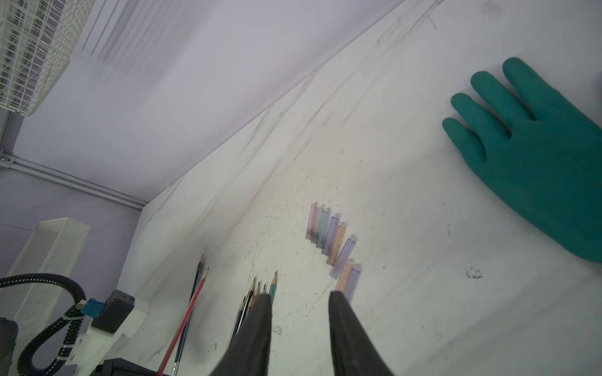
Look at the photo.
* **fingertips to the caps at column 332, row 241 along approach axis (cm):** 14.6
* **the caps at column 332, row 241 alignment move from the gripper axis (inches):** right: 1.7, down: 3.6
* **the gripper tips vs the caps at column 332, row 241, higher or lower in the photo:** lower
